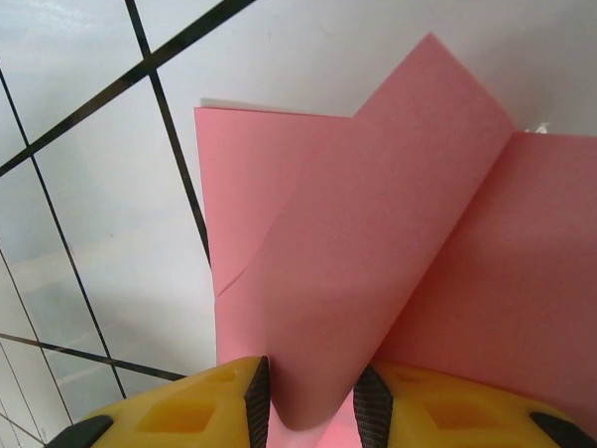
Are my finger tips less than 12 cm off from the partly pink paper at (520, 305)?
Yes
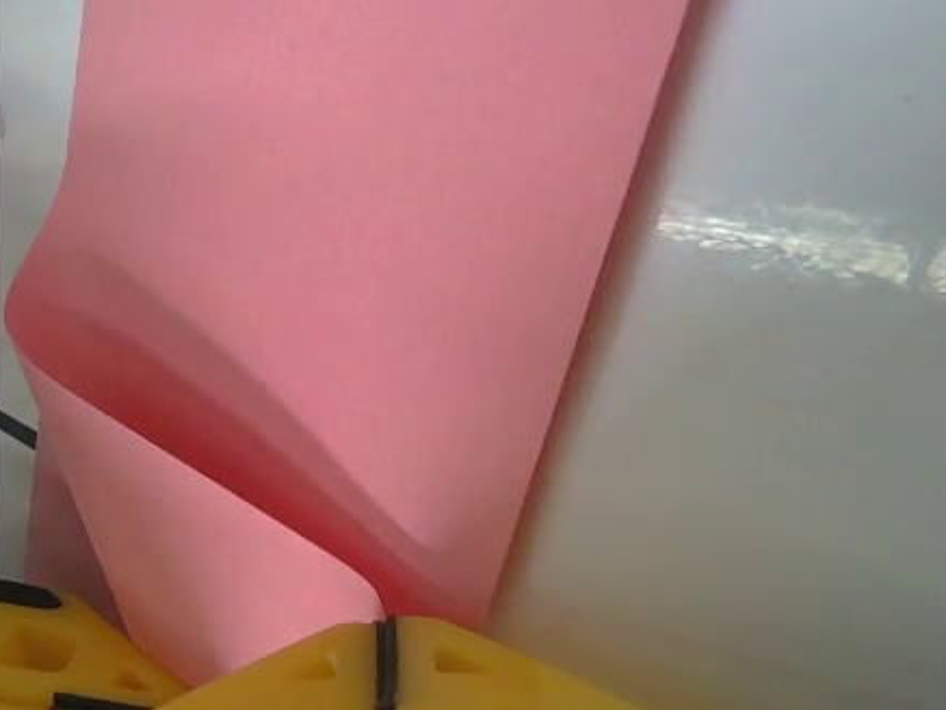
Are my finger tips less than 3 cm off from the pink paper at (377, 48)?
No
